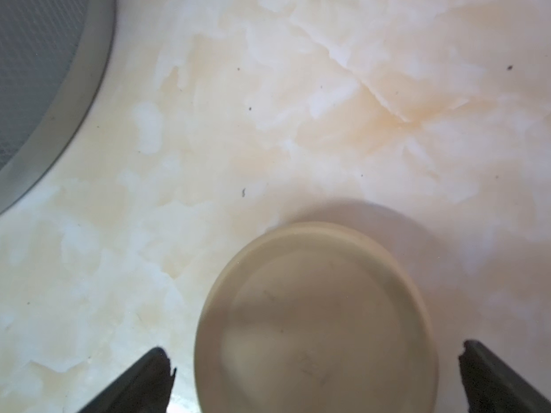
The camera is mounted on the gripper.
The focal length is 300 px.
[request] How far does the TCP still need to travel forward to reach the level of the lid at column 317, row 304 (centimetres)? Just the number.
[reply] 1.5
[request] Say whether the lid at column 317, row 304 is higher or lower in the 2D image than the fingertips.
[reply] higher
